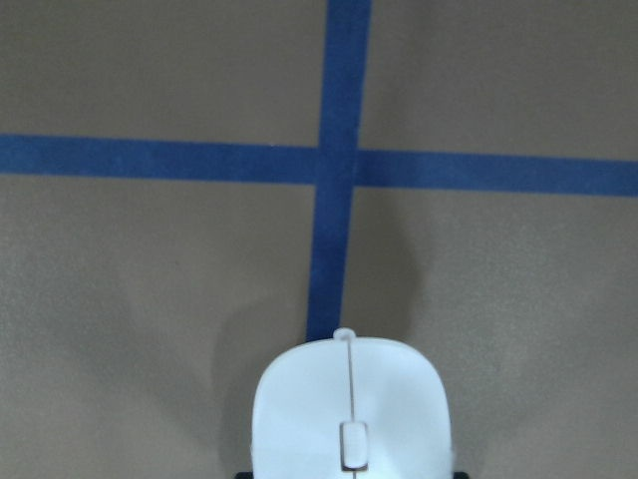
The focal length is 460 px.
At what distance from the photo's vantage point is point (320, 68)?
11.1 centimetres

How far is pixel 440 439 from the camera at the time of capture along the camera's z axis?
128mm

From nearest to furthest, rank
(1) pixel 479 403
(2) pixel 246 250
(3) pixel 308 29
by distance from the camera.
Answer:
(3) pixel 308 29 < (2) pixel 246 250 < (1) pixel 479 403

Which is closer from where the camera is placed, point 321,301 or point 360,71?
point 360,71

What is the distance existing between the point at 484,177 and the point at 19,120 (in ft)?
0.385

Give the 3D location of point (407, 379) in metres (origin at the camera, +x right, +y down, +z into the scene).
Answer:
(0.024, 0.038, 0.126)

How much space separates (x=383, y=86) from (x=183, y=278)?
7.4cm

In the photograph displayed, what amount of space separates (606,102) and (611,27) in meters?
0.018

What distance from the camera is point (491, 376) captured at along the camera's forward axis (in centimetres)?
15.0

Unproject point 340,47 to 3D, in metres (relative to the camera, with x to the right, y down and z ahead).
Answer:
(0.005, -0.046, 0.109)

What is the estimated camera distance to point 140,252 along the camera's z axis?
12.6cm

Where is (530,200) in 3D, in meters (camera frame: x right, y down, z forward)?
(0.058, -0.011, 0.127)

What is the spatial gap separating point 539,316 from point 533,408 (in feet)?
0.120

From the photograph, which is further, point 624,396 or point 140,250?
point 624,396

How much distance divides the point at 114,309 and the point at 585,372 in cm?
14.9

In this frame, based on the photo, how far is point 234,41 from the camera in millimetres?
107

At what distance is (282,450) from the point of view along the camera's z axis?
0.124m

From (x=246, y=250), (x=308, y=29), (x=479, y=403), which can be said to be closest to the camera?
(x=308, y=29)

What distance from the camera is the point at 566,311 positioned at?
0.142 meters

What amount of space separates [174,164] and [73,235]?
3.4 centimetres

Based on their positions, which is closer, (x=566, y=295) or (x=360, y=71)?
(x=360, y=71)

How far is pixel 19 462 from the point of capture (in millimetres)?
150

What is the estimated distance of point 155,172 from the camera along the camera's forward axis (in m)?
0.118
